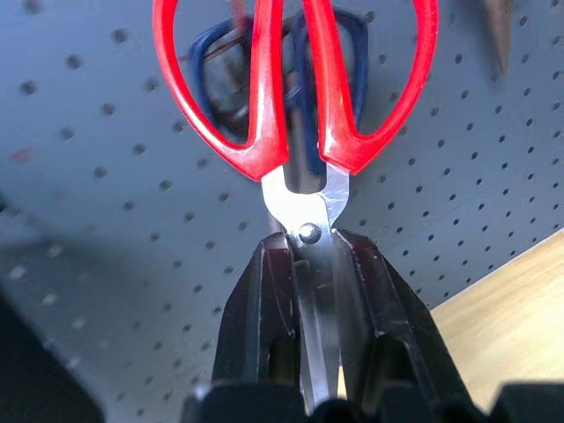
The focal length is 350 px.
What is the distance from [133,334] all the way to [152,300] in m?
0.034

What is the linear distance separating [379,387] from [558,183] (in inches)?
12.64

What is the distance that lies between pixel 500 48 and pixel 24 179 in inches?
11.41

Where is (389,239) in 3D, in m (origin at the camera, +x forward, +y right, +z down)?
(0.264, 0.082, 0.020)

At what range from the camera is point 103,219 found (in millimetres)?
198

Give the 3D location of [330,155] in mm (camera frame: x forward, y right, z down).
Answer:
(95, 14, -16)

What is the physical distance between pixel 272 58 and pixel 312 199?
0.040 m

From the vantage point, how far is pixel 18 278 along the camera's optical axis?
0.199m

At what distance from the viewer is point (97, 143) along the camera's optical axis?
0.179 metres

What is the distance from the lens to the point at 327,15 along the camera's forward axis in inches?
3.66

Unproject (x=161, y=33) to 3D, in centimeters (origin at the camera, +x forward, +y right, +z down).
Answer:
(9.6, -3.3, -5.0)

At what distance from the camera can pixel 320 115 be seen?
0.316ft

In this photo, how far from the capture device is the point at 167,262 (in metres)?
0.221

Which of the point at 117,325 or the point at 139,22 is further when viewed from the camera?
the point at 117,325

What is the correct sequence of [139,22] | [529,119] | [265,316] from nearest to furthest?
[265,316]
[139,22]
[529,119]

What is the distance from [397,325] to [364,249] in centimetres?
2.3

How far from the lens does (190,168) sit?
0.647ft

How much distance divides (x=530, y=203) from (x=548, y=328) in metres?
0.104

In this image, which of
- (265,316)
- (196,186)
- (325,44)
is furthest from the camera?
(196,186)

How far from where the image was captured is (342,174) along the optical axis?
98mm

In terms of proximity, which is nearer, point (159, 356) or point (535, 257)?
point (159, 356)

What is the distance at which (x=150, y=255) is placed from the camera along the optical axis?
0.216 metres

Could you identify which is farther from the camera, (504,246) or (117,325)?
(504,246)
